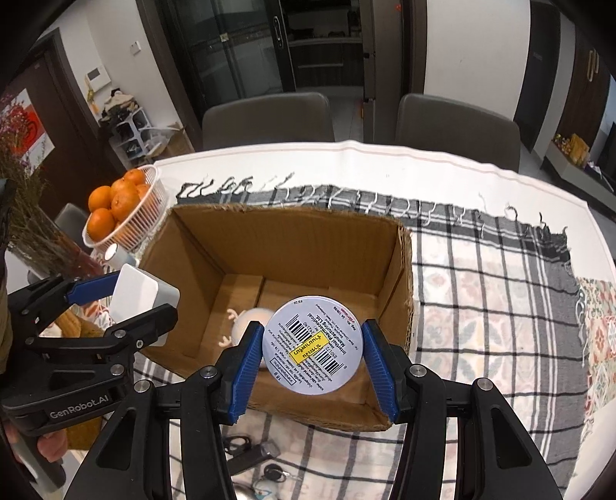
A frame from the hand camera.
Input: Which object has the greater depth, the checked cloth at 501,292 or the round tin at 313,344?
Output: checked cloth
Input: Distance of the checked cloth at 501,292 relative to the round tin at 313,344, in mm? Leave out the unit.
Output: 324
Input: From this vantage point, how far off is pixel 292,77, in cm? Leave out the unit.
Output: 104.6
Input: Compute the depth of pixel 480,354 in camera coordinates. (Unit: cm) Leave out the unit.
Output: 23.3
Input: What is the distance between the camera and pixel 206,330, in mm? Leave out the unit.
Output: 293
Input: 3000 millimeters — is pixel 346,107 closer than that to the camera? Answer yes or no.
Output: Yes.
